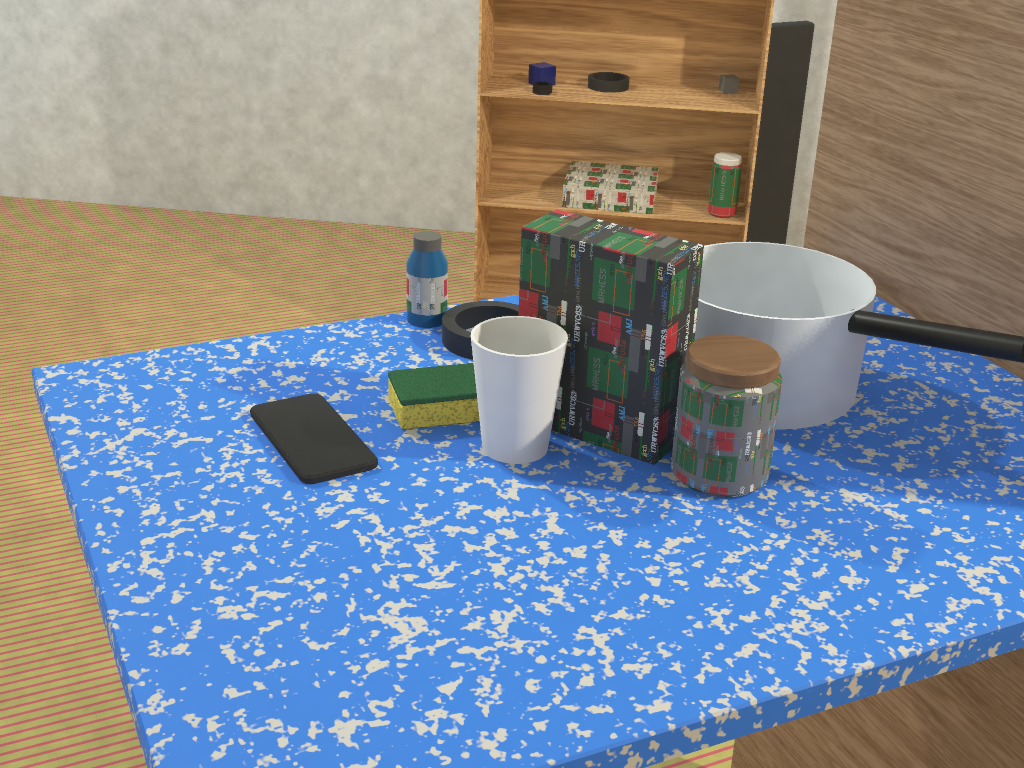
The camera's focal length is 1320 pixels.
Q: Give the depth of the phone relative to the camera. Round it.
A: 1.2m.
Q: The bottle: how long? Round it.
A: 0.1m.
Q: How much distance lies between the bottle at [427, 281] and the box at [613, 325], point to point? Round it.
A: 0.3m.
Q: Say the depth of the pot. Round it.
A: 1.2m.
Q: If I'm looking through this camera, how far away is the box at [613, 325]? Round it.
A: 1.2m.
Q: how far between the pot at [819, 342] and the phone at [313, 438]
Round it.
A: 0.5m.
